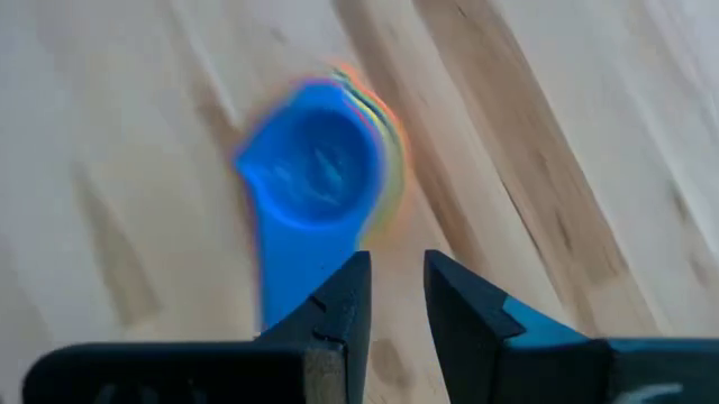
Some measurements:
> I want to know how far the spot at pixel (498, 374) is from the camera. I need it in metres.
0.060 metres
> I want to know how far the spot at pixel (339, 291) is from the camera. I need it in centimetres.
7.6 centimetres
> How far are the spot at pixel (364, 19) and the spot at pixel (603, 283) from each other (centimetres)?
21.2 centimetres
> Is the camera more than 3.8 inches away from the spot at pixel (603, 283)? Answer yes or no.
yes
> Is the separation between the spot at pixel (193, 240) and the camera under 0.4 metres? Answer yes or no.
yes
